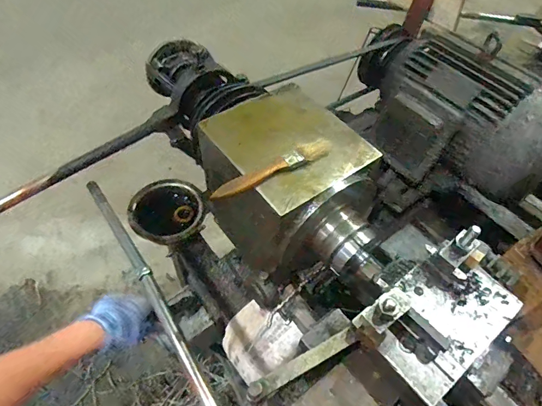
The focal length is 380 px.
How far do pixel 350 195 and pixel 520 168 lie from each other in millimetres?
293

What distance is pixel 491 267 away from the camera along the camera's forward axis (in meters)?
0.498

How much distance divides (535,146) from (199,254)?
1.845ft

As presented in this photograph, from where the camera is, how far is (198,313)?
69.3cm

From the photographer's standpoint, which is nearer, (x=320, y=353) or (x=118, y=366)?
(x=320, y=353)

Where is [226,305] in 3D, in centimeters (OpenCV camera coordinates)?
(-7.9, 18.1, 67.9)

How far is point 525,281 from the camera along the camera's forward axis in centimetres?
54.2

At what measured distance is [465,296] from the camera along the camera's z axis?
0.443 m

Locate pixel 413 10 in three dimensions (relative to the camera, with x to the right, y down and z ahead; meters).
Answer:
(0.329, -0.447, 0.858)

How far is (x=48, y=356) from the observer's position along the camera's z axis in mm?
454

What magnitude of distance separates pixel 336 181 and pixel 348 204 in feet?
0.166

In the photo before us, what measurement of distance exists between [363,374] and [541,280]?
0.980 ft

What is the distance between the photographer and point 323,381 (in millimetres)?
425

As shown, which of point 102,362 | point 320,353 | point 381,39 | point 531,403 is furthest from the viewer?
point 102,362

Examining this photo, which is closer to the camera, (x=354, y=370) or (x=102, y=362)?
(x=354, y=370)

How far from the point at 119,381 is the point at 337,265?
1.067m

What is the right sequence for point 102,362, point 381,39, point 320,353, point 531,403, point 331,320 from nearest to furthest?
point 320,353, point 331,320, point 531,403, point 381,39, point 102,362

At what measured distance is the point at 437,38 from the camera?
0.624 metres

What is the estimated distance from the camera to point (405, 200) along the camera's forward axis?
0.689m

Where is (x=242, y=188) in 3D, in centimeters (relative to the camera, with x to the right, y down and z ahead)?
(-3.0, -1.6, 40.3)

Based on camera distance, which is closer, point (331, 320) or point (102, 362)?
point (331, 320)

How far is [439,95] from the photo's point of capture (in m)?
0.596

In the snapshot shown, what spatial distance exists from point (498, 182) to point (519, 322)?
0.211m
